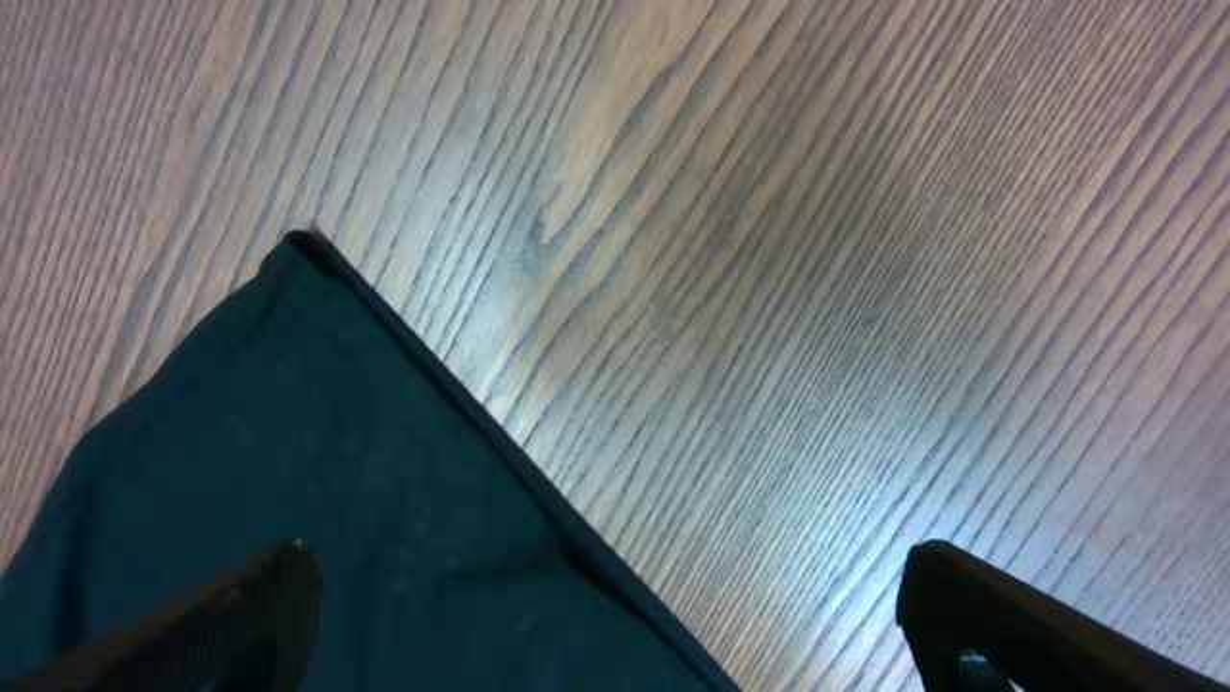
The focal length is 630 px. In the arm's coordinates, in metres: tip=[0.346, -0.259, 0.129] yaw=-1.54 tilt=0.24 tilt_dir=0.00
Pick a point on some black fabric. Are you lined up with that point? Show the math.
Black fabric: pixel (304, 433)
Going straight down, the gripper lands at: (607, 370)
Offset right in the picture ≈ -0.113 m
Offset up in the picture ≈ -0.025 m
Picture right, in the arm's axes = (cos(yaw), sin(yaw)) = (cos(-1.54), sin(-1.54)) = (0.031, -1.000)
Picture up, in the arm's axes = (-sin(yaw), cos(yaw)) = (1.000, 0.031)
Move = offset right × picture right + offset up × picture up = -0.113 × (0.031, -1.000) + (-0.025) × (1.000, 0.031) = (-0.029, 0.112) m
New position = tip + move = (0.346, -0.259) + (-0.029, 0.112) = (0.317, -0.147) m
Length of the move = √((-0.029)² + 0.112²) = 0.116 m
Lined up (within 0.02 m)? 0.116 ≥ 0.02, so no
